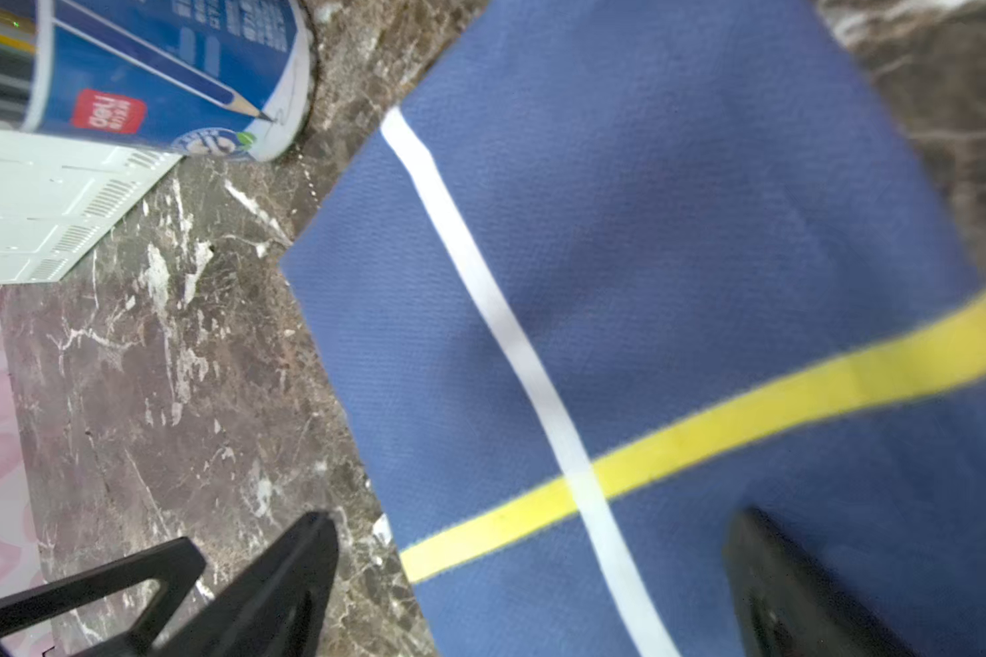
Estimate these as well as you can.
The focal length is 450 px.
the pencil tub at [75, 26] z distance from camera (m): 0.116
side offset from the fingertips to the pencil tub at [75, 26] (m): left 0.118
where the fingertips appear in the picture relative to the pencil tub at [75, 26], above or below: below
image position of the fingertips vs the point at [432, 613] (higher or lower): higher
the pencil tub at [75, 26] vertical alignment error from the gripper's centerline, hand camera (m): up 0.092
